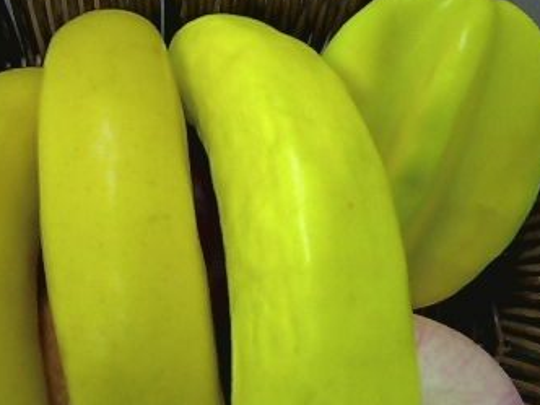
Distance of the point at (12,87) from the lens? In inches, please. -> 8.2
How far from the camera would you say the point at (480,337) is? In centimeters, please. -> 26.2
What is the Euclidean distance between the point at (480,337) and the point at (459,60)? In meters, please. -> 0.107
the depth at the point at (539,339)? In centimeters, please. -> 25.6
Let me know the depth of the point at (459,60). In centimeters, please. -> 19.8
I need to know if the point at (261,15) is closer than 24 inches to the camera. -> Yep.
